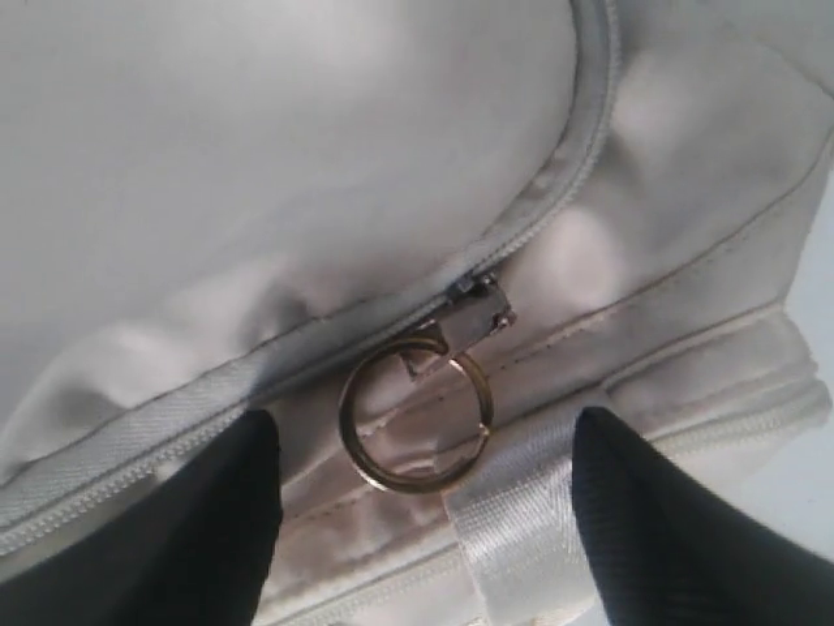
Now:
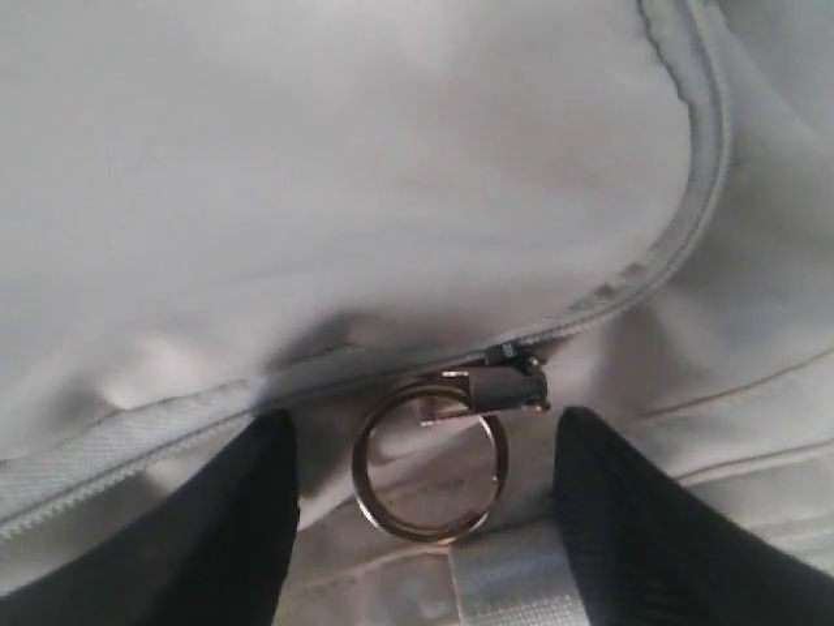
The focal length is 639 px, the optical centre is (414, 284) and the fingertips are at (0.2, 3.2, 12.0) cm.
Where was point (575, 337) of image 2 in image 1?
[524, 247]
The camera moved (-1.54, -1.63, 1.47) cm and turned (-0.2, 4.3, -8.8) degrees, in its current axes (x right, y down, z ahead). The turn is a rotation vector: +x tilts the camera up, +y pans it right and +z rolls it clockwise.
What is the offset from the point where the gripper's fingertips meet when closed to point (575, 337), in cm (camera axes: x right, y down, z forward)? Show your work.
In image 1: (524, 247)
Lens distortion: small
With the camera's turn undone = (524, 247) rotated by (0.2, -4.3, 8.8) degrees = (480, 259)
Disparity in x = 480 − 575 = -95 px
Pixels from centre = 480 − 414 = 66 px
Depth = (focal length × move right − pixels from centre × move ahead) / disparity = (639 × (-1.54) − 66 × 1.47) / (-95) = (-984.06 − 97.02) / (-95) = -1081.08 / (-95) = 11.4 cm
Right of the camera = (x − centre x) × depth / focal length = (575 − 414) × 11.4 / 639 = 2.9 cm
Down from the camera = (y − centre y) × depth / focal length = (337 − 284) × 11.4 / 639 = 0.9 cm
From the fingertips = (right, down, depth) − fingertips = (2.9, 0.9, 11.4) − (0.2, 3.2, 12.0) = (2.7, -2.3, -0.6) cm
Is that point where the fingertips would close? no
